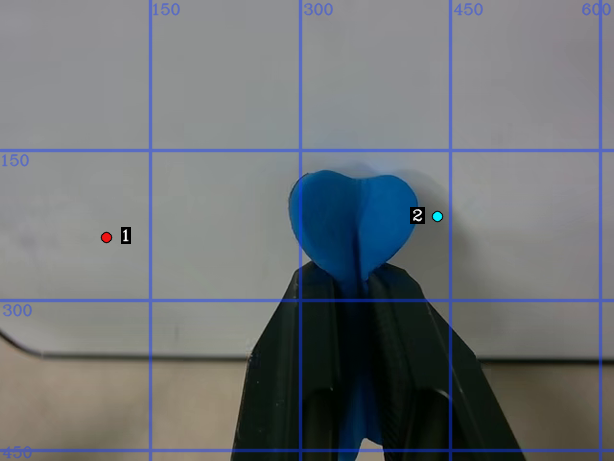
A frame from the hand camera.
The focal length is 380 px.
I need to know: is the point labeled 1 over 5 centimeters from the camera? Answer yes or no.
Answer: yes
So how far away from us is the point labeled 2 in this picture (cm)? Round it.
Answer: approximately 10 centimeters
